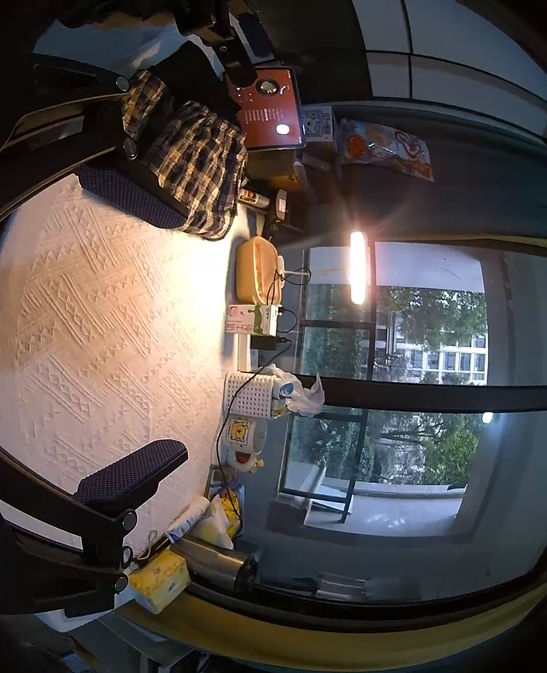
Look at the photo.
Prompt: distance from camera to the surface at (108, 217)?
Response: 26.7 cm.

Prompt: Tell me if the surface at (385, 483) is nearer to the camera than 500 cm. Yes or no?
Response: Yes.

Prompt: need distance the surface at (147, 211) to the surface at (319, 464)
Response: 261.4 cm.

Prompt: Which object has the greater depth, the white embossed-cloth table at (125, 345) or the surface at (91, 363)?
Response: The white embossed-cloth table at (125, 345).

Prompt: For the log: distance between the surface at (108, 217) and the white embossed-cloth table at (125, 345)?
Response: 17.4 cm.

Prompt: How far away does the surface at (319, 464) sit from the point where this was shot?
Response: 224.9 cm.

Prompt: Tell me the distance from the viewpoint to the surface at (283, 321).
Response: 68.9 cm.

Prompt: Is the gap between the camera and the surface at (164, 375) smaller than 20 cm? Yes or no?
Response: No.

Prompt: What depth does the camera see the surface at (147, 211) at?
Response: 8.7 cm.

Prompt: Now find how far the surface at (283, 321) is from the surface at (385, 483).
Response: 265.0 cm.

